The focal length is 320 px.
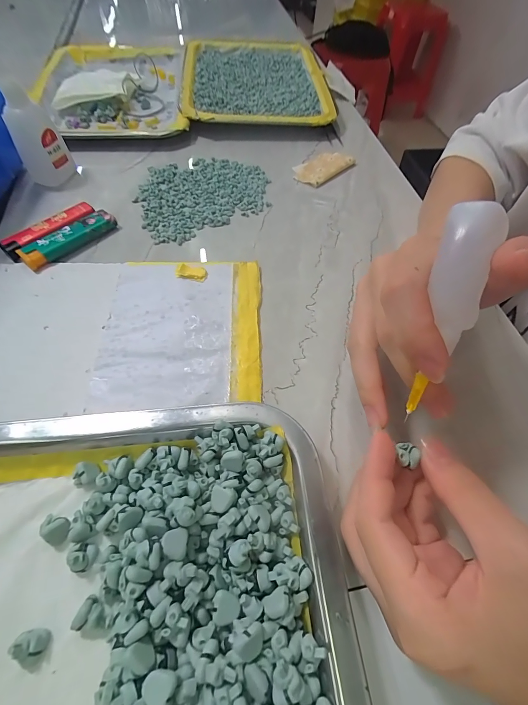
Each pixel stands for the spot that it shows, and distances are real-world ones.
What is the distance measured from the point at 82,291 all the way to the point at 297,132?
12.38 inches

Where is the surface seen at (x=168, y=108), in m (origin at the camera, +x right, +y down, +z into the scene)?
(-0.124, -0.318, 0.416)

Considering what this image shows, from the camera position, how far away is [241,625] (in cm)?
12.7

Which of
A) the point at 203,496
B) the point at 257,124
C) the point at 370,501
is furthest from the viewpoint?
the point at 257,124

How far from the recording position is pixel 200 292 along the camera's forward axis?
0.802ft

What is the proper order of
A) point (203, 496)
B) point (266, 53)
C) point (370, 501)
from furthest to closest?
point (266, 53)
point (203, 496)
point (370, 501)

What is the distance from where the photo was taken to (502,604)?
0.107 metres

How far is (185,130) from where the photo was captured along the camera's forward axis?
0.362m

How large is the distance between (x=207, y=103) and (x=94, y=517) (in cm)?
46.0

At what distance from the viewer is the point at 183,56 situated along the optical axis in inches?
19.71

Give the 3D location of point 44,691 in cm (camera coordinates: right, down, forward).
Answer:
(-9.0, 13.9, 13.0)

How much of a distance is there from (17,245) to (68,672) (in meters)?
0.279

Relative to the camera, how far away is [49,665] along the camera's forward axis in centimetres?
13.5

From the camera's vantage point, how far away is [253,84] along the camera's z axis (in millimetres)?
457

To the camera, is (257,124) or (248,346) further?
(257,124)

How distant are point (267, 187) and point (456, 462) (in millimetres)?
300

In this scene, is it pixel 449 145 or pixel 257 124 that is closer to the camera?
pixel 449 145

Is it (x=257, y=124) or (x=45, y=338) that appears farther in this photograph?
(x=257, y=124)

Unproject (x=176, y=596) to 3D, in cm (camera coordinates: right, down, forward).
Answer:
(-3.8, 10.5, 13.8)

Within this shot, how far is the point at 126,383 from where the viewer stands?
20.2 centimetres

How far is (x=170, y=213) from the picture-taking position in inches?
11.79

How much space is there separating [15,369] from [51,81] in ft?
1.421

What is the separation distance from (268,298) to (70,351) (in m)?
0.144
